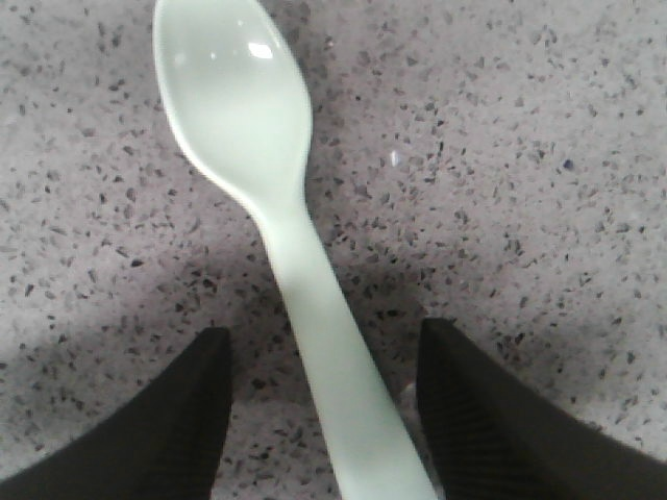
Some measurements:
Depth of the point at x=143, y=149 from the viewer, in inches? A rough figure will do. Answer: 5in
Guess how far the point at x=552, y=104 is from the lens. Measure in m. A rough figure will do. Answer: 0.14m
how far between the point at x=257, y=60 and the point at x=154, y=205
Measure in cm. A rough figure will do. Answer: 4cm
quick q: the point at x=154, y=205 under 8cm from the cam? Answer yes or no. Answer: No
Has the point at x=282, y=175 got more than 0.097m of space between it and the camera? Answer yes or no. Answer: Yes
